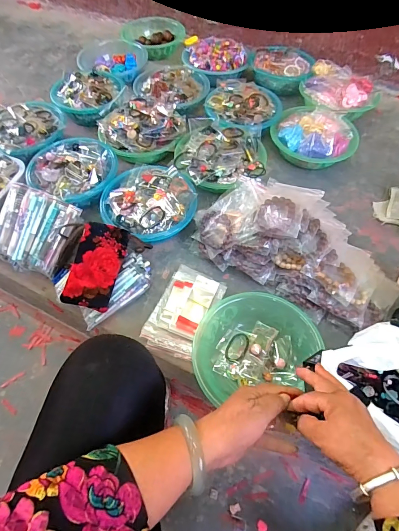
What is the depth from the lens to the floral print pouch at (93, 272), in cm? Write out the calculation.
Edges: (104, 223), (75, 305)
Real size parallel to the image plane ≈ 17.9 cm
Size in pixels = √((104 - 75)² + (305 - 223)²) = 87 px
Focal length ≈ 330 px
Distance = focal length × real size / size in pixels = 330 × 17.9 / 87 = 67.9 cm
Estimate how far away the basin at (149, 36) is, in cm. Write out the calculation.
Edges: (120, 35), (186, 35)
Real size parallel to the image plane ≈ 25.6 cm
Size in pixels = 186 - 120 = 66 px
Distance = focal length × real size / size in pixels = 330 × 25.6 / 66 = 128.0 cm
